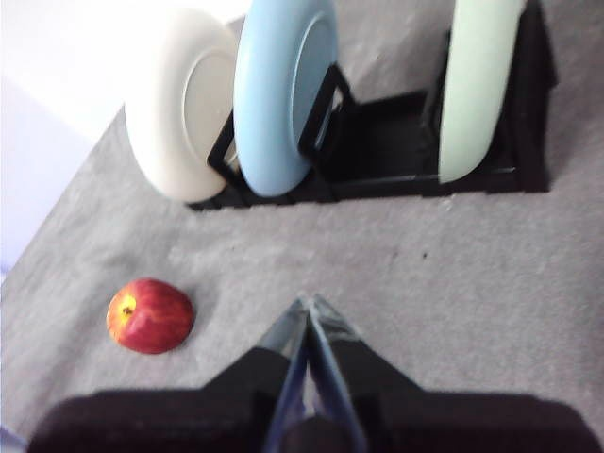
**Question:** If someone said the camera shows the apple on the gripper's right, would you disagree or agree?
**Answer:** Disagree.

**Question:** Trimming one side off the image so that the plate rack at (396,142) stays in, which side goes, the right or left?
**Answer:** Left.

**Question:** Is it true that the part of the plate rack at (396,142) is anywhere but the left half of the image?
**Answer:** Yes.

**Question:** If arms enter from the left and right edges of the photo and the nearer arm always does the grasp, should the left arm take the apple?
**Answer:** Yes.

